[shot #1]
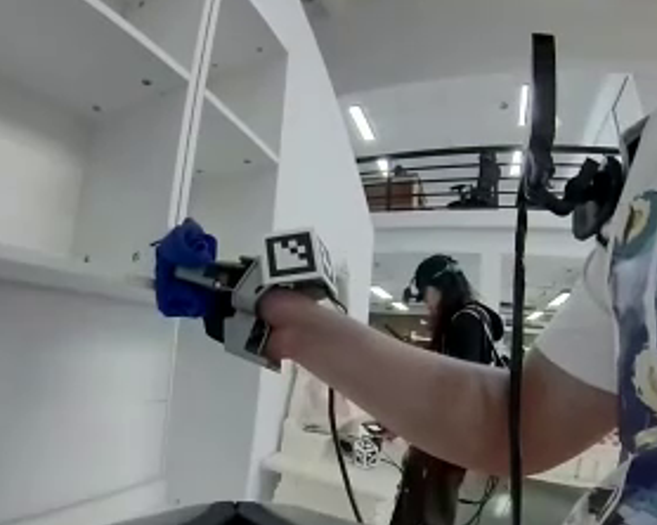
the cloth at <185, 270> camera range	41 cm
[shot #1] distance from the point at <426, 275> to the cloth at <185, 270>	129 cm
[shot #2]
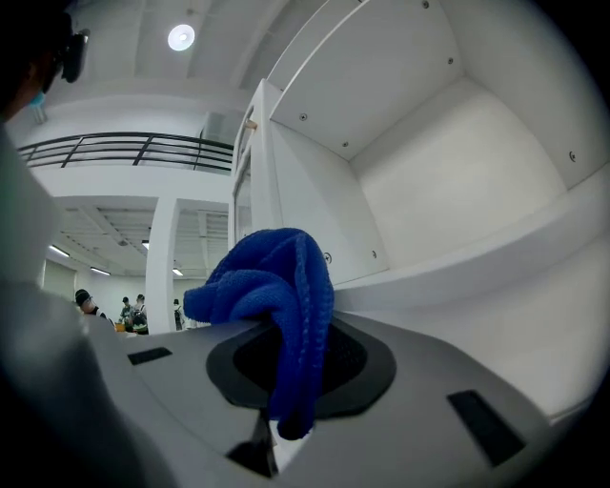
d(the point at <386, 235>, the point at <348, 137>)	24 cm
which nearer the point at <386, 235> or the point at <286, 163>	the point at <286, 163>
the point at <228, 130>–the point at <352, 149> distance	307 cm
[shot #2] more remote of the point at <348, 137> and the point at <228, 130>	the point at <228, 130>
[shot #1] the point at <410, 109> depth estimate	538 cm
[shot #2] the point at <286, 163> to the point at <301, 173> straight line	3 cm
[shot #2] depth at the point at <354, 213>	26 cm
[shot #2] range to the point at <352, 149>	32 cm
